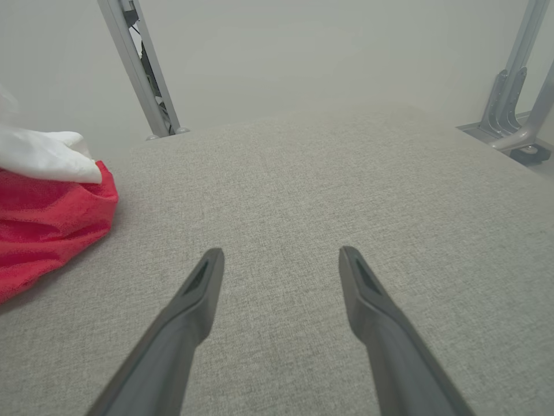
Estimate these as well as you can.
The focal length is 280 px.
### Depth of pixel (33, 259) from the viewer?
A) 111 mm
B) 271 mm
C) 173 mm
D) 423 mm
C) 173 mm

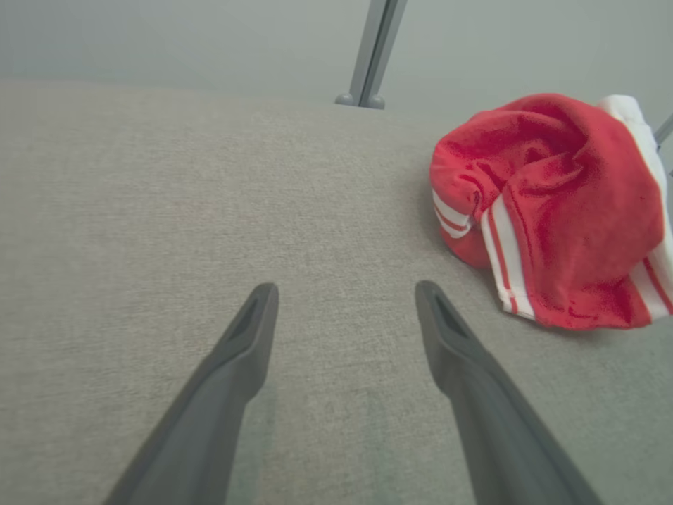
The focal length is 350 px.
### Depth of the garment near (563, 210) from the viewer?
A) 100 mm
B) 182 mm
B) 182 mm

